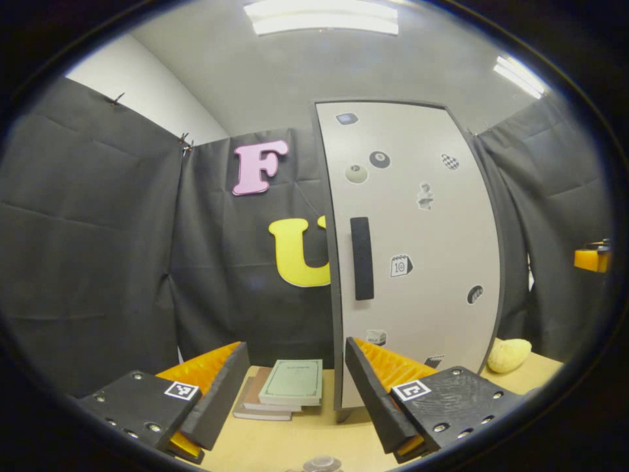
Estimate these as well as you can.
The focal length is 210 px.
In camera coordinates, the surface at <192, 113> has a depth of 154.2 centimetres.
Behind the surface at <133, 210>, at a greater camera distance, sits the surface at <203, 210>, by 29.3 centimetres.
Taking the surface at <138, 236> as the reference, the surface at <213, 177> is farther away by 32.9 centimetres.
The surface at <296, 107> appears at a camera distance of 215.1 centimetres.
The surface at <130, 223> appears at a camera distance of 63.6 centimetres.
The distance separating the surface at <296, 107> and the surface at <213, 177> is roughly 187.9 centimetres.
